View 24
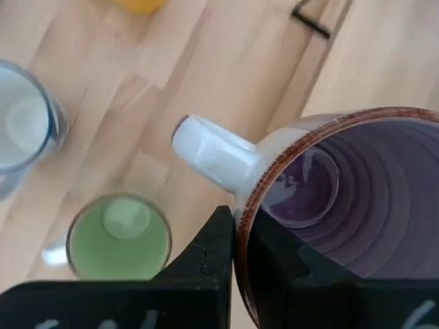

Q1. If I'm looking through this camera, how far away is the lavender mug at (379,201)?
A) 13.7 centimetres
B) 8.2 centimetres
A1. A

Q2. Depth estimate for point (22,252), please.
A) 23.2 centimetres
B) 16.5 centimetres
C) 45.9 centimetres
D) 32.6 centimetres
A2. D

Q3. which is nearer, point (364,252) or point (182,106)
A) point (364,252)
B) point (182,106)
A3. A

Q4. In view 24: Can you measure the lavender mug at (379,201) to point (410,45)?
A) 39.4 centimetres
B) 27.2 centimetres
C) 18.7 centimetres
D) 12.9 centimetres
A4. C

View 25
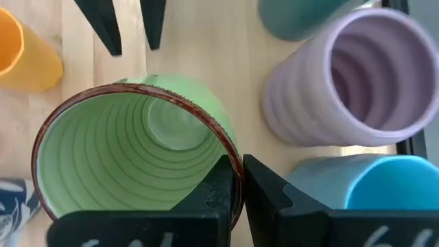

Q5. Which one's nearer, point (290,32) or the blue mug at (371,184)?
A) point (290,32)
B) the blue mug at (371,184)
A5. B

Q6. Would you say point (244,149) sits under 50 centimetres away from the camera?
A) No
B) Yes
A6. B

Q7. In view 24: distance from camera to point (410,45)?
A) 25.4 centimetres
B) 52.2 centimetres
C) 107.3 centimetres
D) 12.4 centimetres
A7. A

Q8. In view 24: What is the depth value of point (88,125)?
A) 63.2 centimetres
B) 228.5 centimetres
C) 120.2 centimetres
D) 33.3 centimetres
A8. D

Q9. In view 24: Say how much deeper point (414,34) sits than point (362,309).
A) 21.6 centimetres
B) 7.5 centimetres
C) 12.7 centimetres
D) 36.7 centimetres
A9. A

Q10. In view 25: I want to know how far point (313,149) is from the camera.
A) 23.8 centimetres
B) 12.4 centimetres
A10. A

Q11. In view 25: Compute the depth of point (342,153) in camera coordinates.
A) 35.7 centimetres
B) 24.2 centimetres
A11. B

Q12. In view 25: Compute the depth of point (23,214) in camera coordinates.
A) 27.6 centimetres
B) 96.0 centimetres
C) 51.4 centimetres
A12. A

